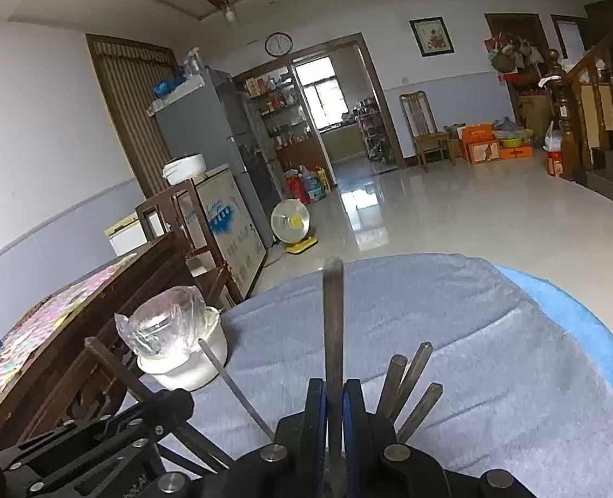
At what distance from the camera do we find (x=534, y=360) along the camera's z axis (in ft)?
1.039

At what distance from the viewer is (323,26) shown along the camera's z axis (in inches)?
145.06

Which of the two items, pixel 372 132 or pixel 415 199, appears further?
pixel 372 132

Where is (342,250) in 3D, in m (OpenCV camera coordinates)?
(0.267, 0.013, 2.458)

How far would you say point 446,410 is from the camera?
31.7 cm

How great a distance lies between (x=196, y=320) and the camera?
522 mm

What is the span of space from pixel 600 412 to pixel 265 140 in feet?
12.894

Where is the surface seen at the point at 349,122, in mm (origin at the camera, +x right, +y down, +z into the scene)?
(608, -1920, 4739)

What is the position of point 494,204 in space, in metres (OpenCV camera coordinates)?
(1.470, -0.400, 2.313)

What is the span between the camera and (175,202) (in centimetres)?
158.4

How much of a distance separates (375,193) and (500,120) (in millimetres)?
2238

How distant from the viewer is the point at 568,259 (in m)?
1.355

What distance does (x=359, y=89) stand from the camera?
4310mm

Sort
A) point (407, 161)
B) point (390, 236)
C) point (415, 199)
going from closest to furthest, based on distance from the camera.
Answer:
point (390, 236), point (415, 199), point (407, 161)

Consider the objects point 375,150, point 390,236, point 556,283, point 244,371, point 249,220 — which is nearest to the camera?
point 244,371

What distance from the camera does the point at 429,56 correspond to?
3681 millimetres

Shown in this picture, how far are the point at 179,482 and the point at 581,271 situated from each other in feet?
5.948

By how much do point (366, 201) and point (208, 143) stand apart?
1732 millimetres

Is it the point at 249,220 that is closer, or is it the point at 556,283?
the point at 556,283

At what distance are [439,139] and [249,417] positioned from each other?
429.2 centimetres

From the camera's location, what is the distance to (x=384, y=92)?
3.983 metres

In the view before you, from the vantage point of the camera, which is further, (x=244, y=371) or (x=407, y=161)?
(x=407, y=161)

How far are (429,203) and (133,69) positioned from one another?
3.025 meters
